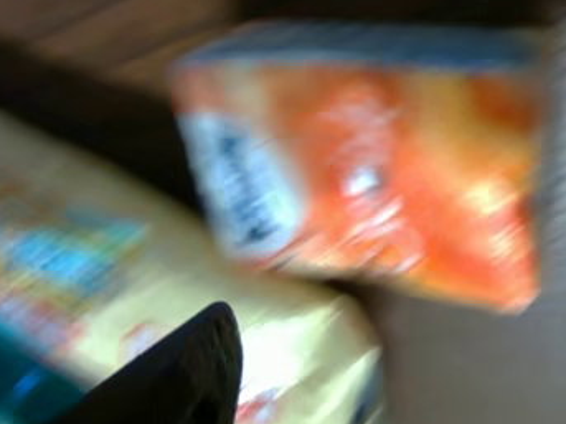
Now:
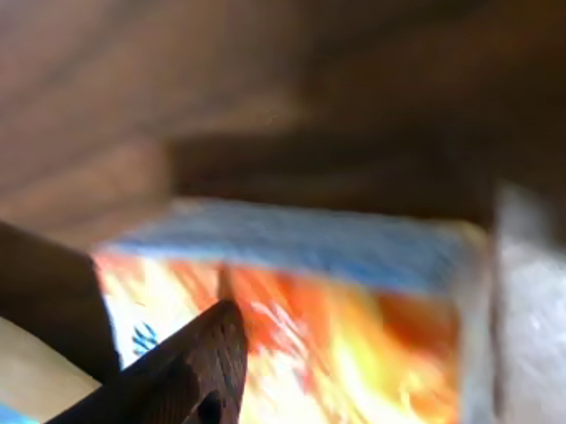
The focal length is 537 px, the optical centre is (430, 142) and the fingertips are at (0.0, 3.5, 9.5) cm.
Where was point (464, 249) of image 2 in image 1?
[533, 50]
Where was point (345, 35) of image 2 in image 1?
out of view
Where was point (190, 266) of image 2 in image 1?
[277, 68]
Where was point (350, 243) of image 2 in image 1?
[427, 44]
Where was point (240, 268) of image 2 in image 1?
[328, 66]
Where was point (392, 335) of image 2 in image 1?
[479, 110]
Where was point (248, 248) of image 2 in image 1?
[331, 50]
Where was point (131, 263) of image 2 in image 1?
[211, 72]
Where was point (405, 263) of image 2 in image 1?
[483, 57]
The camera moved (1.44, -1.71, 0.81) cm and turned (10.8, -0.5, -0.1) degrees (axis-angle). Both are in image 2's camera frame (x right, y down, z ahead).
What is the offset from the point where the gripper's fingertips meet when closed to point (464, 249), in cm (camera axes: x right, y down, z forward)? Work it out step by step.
Same point in image 1: (533, 50)
Lens distortion: small
Corrected for the turn = (533, 50) rotated by (-10.8, 0.5, 0.1) degrees = (536, 152)
Parallax in y = 152 − 249 = -97 px
Pixels from centre = 152 − 142 = 10 px
Depth = (focal length × move down − pixels from centre × move ahead) ÷ parallax = (537 × (-1.71) − 10 × 0.81) ÷ (-97) = (-918.27 − 8.1) ÷ (-97) = -926.37 ÷ (-97) = 9.6 cm
Right of the camera = (x − centre x) × depth ÷ focal length = (464 − 430) × 9.6 ÷ 537 = 0.6 cm
Down from the camera = (y − centre y) × depth ÷ focal length = (249 − 142) × 9.6 ÷ 537 = 1.9 cm
Offset = (right, down, depth) − fingertips = (0.6, 1.9, 9.6) − (0.0, 3.5, 9.5) = (0.6, -1.6, 0.1) cm
Would closing now pinch that exact spot? maybe
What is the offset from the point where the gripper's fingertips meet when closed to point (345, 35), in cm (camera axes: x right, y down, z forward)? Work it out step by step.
Same point in image 1: out of view, so can't triangulate
Depth by eye ≈ 9.7 cm
Right of the camera = (x − centre x) × depth ÷ focal length = (345 − 430) × 9.7 ÷ 537 = -1.5 cm
Down from the camera = (y − centre y) × depth ÷ focal length = (35 − 142) × 9.7 ÷ 537 = -1.9 cm
Offset = (right, down, depth) − fingertips = (-1.5, -1.9, 9.7) − (0.0, 3.5, 9.5) = (-1.5, -5.4, 0.2) cm
Would closing now pinch that exact spot? no
